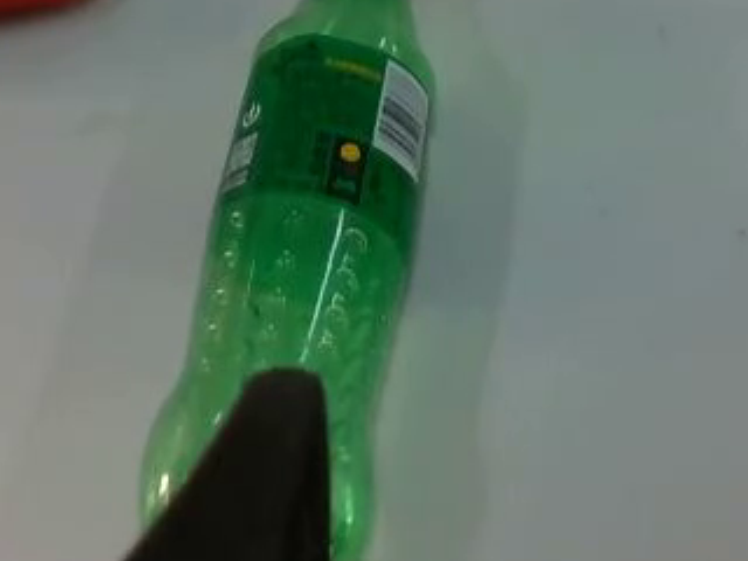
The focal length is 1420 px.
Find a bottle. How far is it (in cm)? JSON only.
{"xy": [323, 181], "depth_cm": 40.5}
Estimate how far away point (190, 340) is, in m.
0.443
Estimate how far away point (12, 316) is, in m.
0.452
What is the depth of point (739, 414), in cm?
41.7
